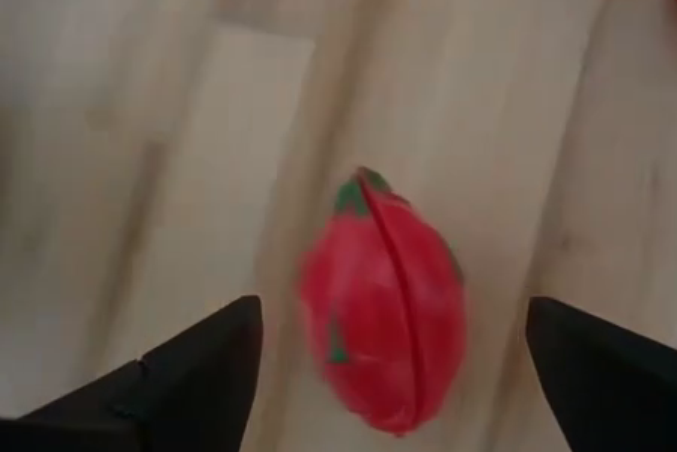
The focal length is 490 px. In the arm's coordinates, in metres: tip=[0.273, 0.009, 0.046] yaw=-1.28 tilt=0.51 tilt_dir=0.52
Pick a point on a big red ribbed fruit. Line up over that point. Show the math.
Big red ribbed fruit: pixel (384, 323)
Where the gripper would land: (400, 321)
Error right in the picture ≈ -0.004 m
Error up in the picture ≈ -0.001 m
Picture right, in the arm's axes = (cos(yaw), sin(yaw)) = (cos(-1.28), sin(-1.28)) = (0.287, -0.958)
Picture up, in the arm's axes = (-sin(yaw), cos(yaw)) = (0.958, 0.287)
Move = error right × picture right + error up × picture up = -0.004 × (0.287, -0.958) + (-0.001) × (0.958, 0.287) = (-0.002, 0.004) m
New position = tip + move = (0.273, 0.009) + (-0.002, 0.004) = (0.271, 0.013) m
Distance to move = √((-0.002)² + 0.004²) = 0.004 m
Lined up before the move (within 0.02 m)? 0.004 < 0.02, so yes
